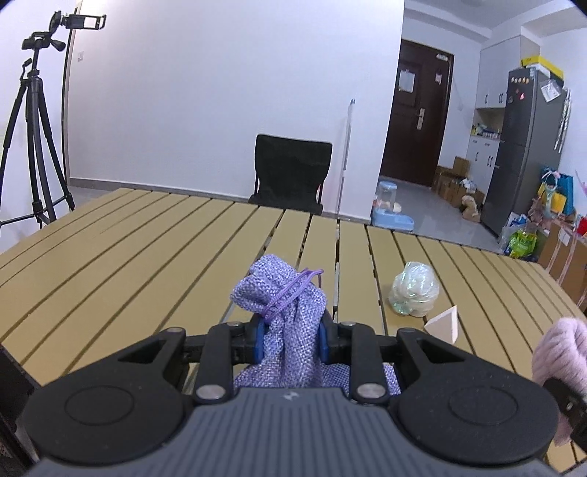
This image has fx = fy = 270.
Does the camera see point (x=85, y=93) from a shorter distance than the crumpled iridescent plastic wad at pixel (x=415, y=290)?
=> no
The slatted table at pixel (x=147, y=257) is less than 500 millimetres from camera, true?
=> yes
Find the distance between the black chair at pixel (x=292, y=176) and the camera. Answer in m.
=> That's 1.275 metres.
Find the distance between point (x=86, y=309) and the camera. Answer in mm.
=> Looks like 251 millimetres.
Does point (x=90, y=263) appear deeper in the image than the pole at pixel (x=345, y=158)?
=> no
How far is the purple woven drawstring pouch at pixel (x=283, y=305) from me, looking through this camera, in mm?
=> It's roughly 121 millimetres from the lens.
